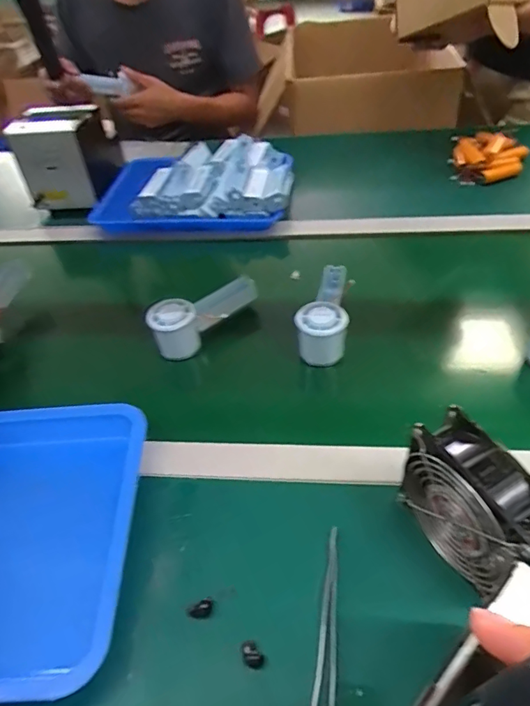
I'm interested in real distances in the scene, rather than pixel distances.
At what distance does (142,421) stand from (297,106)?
88.7 cm

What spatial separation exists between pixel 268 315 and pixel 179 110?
706mm

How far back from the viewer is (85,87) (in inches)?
40.98

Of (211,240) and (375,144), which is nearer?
(211,240)

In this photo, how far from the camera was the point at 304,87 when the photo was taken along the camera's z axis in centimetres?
107.1

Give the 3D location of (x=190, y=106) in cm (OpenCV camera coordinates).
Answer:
(-17.3, -57.2, 114.3)

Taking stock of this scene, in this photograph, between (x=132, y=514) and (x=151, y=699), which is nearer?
(x=151, y=699)

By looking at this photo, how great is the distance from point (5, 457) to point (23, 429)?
0.037 metres

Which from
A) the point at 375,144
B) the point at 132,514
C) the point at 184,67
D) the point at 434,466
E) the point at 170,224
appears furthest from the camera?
the point at 184,67

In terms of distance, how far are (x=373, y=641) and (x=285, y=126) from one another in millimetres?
1074

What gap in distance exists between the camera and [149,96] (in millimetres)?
1042

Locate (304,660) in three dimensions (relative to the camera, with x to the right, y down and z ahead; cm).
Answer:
(3.2, 25.0, 40.0)

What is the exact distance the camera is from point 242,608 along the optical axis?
411 mm

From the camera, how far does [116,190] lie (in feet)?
2.995

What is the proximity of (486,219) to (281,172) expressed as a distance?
34.7 cm

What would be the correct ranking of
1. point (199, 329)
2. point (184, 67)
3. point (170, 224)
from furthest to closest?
point (184, 67), point (170, 224), point (199, 329)

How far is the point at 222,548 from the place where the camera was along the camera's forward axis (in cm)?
43.8

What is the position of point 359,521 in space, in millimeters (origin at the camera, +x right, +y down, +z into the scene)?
(85, 152, 443)

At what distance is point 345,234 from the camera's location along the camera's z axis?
0.786m

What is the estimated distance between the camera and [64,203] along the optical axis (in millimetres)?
925

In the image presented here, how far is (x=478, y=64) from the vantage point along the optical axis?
4.070ft

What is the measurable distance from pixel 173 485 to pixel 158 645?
140 mm

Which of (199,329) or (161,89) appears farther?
(161,89)
